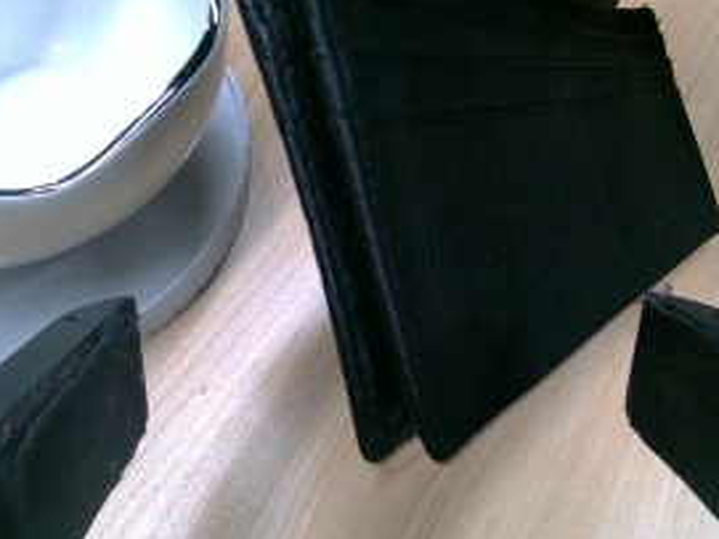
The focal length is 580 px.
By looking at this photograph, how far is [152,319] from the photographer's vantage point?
0.558 ft

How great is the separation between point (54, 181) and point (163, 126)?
2.7 cm

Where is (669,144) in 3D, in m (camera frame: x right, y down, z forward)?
(0.115, -0.046, 0.222)

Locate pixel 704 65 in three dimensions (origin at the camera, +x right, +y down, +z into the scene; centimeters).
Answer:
(15.7, -9.3, 27.4)

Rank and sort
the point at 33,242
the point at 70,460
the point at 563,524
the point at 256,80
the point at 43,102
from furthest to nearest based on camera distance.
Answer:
the point at 256,80, the point at 43,102, the point at 563,524, the point at 33,242, the point at 70,460

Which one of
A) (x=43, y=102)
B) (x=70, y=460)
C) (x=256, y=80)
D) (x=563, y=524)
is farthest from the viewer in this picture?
(x=256, y=80)

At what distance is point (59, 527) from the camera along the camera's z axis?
2.66 inches

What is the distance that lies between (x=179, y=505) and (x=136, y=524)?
0.012 m

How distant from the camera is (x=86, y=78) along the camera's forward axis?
0.639ft

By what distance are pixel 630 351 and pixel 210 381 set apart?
0.139 metres

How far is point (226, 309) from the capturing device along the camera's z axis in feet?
0.602

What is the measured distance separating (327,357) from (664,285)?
126 millimetres

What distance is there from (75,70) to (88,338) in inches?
6.10

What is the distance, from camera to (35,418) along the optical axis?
64 millimetres

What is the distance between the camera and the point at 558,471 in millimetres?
174

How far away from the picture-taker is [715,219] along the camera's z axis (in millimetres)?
230

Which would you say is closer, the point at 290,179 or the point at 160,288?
the point at 160,288

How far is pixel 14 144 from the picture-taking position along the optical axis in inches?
7.10

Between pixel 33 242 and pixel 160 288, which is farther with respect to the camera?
pixel 160 288

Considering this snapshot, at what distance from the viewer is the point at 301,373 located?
17.7cm

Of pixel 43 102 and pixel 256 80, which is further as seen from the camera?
pixel 256 80

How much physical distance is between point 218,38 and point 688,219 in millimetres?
178

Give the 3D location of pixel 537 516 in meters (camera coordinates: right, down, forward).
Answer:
(0.051, 0.072, 0.167)
